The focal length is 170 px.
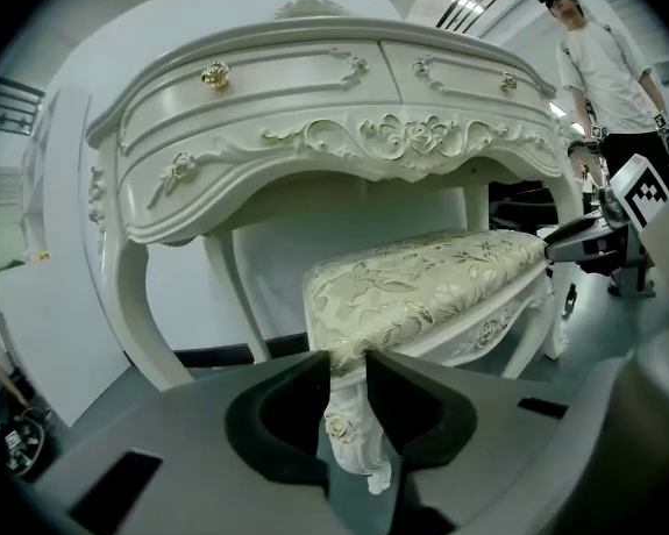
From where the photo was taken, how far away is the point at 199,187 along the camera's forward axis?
0.479ft

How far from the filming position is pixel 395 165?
0.168 m

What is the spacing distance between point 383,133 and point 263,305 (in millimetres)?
652

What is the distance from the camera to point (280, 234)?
1.921 ft

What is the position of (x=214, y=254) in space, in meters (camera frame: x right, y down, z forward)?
(-0.368, -0.040, 0.491)

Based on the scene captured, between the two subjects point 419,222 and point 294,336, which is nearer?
point 419,222

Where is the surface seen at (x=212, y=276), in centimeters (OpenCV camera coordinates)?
(-44.8, 3.2, 58.3)

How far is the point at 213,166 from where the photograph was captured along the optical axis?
14.3 centimetres

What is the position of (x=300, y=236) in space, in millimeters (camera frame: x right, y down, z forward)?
(-116, -105, 594)

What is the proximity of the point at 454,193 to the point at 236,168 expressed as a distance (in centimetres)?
74.6

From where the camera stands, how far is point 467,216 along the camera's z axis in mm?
580

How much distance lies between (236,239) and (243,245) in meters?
0.035

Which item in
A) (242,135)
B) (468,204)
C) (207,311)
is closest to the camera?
(242,135)

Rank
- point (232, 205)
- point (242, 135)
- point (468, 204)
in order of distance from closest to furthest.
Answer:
point (242, 135) → point (232, 205) → point (468, 204)

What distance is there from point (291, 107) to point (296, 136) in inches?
1.51

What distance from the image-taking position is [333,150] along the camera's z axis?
0.158 m

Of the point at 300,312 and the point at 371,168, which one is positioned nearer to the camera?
the point at 371,168

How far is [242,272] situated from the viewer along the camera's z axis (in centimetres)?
60.6

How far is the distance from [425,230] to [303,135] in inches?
23.76

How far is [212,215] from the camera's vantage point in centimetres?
16.5

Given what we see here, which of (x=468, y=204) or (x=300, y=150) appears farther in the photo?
(x=468, y=204)

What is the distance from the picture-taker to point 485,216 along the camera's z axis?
1.707 feet

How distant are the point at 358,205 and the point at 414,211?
0.214 m
